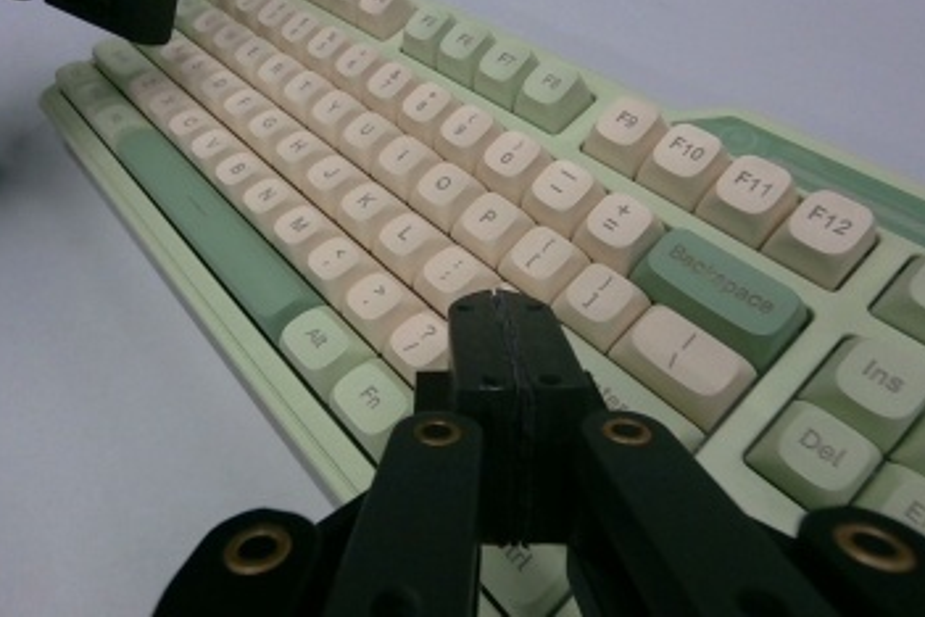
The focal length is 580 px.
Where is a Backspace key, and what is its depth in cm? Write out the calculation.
Position in the image: (720, 291)
Opposite edges: (655, 249), (790, 341)
Apparent size = √((790 - 655)² + (341 - 249)²) = 163 px
Real size ≈ 3.5 cm
Distance = focal length · real size / apparent size = 580 · 3.5 / 163 = 12.5 cm
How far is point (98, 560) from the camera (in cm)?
15.5
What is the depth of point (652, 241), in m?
0.142
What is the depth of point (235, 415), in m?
0.172
